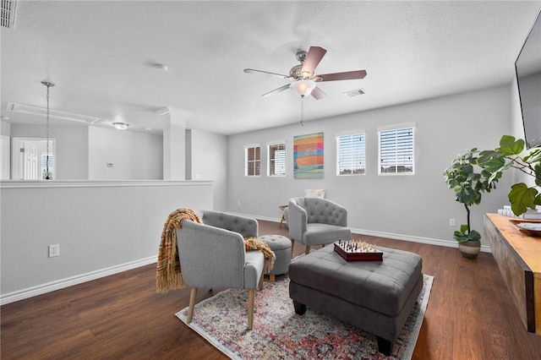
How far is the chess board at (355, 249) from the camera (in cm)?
190.1
